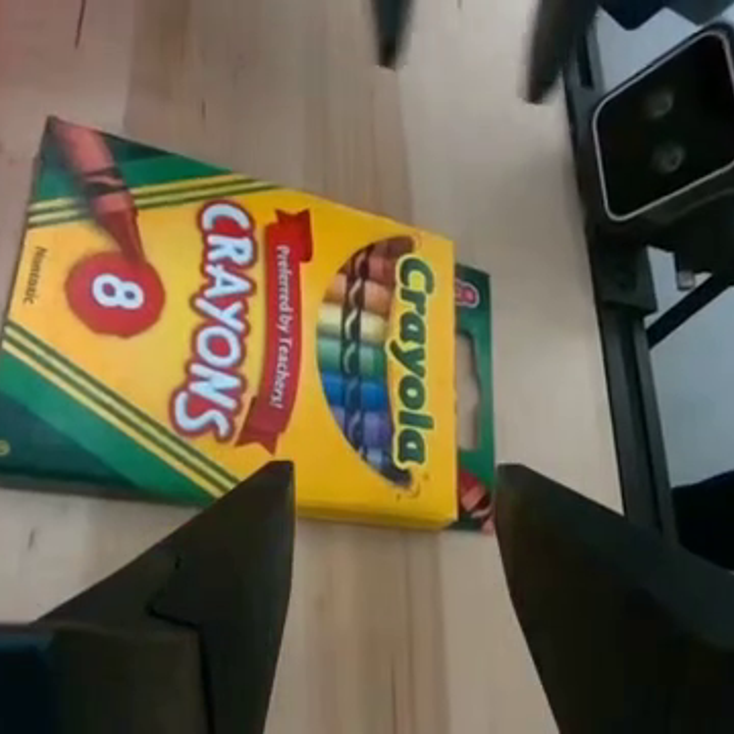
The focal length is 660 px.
how far left right up down to get on the crayon box located at <239, 351>
Options: left: 3.0 centimeters, up: 1.3 centimeters | right: 3.0 centimeters, up: 1.3 centimeters
left: 3.0 centimeters, up: 1.3 centimeters
Forward distance along the tool axis, fingertips to the crayon box located at <239, 351>?
Options: 1.7 centimeters | 3.3 centimeters
3.3 centimeters
